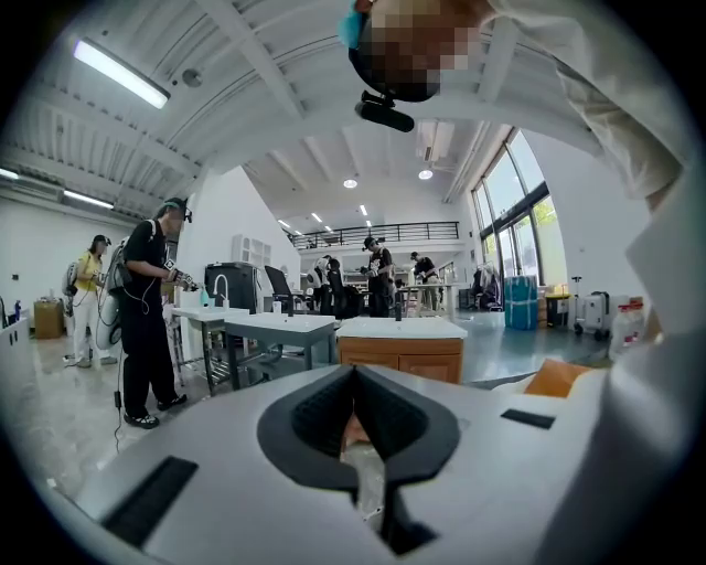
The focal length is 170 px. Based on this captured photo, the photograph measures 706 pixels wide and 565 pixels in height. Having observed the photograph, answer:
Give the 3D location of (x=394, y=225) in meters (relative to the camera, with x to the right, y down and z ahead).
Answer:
(1.741, -2.284, 6.513)

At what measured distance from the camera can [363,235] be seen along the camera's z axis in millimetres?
7067

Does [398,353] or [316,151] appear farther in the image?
[316,151]

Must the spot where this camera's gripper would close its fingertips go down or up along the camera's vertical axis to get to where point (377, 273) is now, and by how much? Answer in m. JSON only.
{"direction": "up", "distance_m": 0.191}

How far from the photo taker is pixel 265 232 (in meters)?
4.189

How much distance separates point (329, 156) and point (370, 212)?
270.8cm

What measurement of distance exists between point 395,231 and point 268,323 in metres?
6.498

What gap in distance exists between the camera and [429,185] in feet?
19.011

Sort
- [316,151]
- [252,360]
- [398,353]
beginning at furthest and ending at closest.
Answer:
[316,151], [252,360], [398,353]

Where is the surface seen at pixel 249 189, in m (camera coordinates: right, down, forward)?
(-2.539, -2.298, 3.456)

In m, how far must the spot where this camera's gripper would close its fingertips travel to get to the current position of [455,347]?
0.751

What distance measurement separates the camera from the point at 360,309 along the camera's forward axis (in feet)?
7.699

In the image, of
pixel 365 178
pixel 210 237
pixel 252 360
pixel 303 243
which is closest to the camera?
pixel 252 360

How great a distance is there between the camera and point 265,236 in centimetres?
418.4

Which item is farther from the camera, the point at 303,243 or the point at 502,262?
the point at 303,243

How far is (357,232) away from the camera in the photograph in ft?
23.299

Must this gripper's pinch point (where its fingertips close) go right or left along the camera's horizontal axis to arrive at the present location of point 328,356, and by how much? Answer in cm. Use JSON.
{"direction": "left", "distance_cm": 18.8}

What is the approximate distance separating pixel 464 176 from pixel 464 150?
97.4cm

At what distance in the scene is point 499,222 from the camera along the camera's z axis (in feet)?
12.638

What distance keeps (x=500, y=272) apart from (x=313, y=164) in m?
7.445

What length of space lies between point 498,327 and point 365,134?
6.284 metres

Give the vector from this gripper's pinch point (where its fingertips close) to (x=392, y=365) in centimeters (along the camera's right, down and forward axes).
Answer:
(18.2, 34.6, 61.4)

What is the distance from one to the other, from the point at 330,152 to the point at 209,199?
189.31 inches

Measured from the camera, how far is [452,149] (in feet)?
13.762

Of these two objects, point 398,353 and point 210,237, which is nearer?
point 398,353

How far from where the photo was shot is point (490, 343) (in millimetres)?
1779

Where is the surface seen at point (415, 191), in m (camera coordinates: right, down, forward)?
(2.562, -3.635, 6.007)
